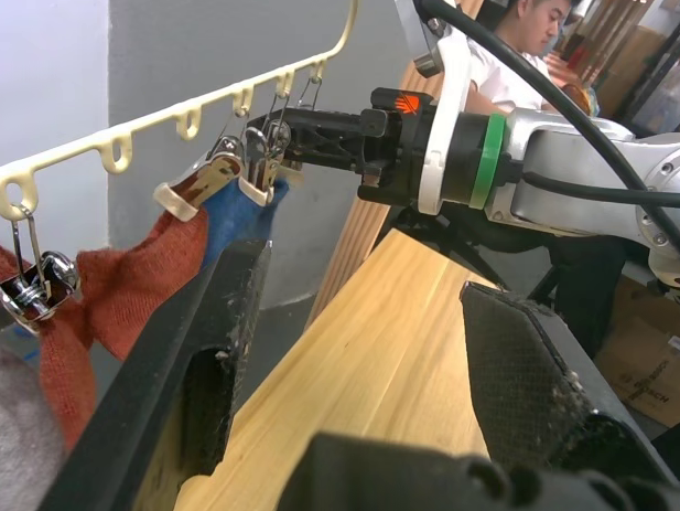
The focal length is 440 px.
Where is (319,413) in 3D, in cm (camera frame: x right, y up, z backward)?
(-2.1, -15.6, -43.1)

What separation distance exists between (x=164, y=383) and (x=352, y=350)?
466 millimetres

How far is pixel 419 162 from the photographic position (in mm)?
219

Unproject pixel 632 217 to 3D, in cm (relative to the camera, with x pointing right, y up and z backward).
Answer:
(13.7, 1.8, -20.3)

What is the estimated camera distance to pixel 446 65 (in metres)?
0.21

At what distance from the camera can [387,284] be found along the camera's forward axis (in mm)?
625

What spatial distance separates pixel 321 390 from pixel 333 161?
0.29 m

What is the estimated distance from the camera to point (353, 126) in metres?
0.22

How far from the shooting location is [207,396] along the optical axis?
64 millimetres

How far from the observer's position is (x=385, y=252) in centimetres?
68.5

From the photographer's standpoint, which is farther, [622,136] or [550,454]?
[622,136]

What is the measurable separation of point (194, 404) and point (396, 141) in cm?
18.2

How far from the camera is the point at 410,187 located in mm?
228

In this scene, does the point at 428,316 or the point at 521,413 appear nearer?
the point at 521,413

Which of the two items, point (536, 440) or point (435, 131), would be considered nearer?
point (536, 440)

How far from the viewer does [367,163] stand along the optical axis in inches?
8.84

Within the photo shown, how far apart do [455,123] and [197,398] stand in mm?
188

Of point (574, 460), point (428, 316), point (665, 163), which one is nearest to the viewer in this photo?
point (574, 460)

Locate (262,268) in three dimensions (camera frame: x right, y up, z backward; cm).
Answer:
(-1.6, -0.3, -9.0)

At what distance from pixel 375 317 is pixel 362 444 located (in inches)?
20.68

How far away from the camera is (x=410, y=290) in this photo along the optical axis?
0.61 metres

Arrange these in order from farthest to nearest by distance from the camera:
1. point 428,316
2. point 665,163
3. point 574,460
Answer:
point 428,316
point 665,163
point 574,460
